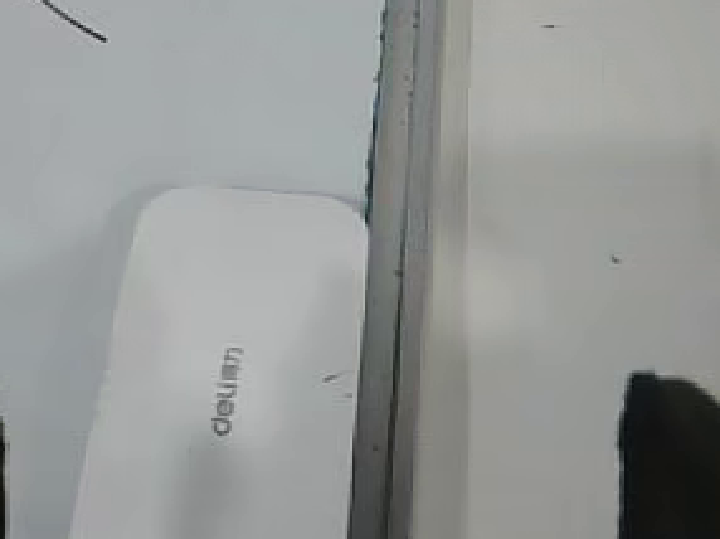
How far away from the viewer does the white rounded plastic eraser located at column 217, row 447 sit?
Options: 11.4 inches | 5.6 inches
11.4 inches
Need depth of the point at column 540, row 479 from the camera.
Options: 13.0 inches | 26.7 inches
13.0 inches
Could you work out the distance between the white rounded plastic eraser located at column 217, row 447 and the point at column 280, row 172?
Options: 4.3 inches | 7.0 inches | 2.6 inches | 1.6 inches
4.3 inches
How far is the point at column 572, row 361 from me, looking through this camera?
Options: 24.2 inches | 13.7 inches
13.7 inches
